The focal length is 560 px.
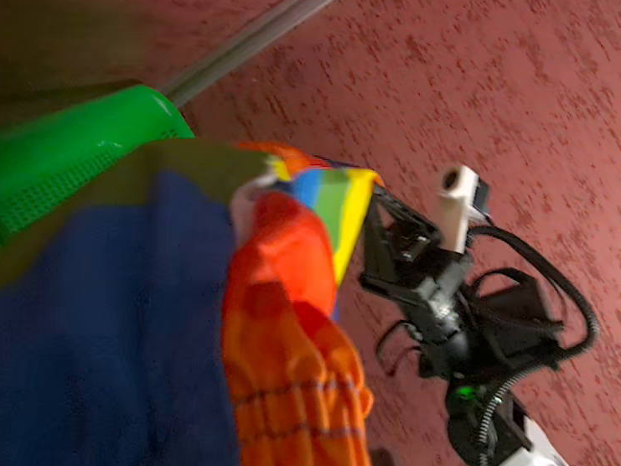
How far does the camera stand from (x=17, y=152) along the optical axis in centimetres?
60.3

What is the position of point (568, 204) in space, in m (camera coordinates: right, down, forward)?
(0.369, -0.040, 0.779)

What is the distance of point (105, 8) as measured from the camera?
21.54 inches

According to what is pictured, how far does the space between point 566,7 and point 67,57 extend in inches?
24.69

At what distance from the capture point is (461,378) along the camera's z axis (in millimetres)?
552

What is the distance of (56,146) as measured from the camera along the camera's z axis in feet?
2.21

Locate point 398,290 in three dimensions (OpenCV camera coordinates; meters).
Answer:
(0.078, 0.044, 0.494)

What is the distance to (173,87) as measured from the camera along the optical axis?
0.91 m

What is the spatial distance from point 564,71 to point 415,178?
0.834ft

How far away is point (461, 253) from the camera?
507mm

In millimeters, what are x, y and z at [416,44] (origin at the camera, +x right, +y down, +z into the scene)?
(156, -260, 795)

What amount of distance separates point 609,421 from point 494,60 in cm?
52.2

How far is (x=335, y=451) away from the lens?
85 mm

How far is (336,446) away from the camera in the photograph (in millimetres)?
85

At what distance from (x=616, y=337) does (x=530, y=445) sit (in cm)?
36.0

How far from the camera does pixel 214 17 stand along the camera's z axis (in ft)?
2.39
